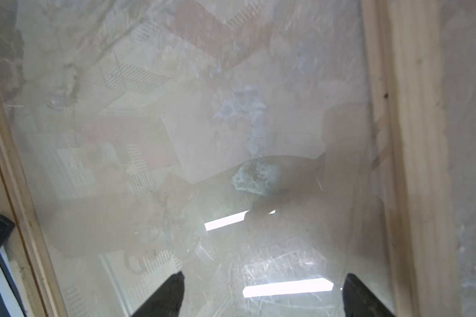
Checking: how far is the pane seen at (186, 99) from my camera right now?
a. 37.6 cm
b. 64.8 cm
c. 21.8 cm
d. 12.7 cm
d.
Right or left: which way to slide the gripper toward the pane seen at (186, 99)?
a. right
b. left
b.
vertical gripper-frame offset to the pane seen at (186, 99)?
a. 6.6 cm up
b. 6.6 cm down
a.
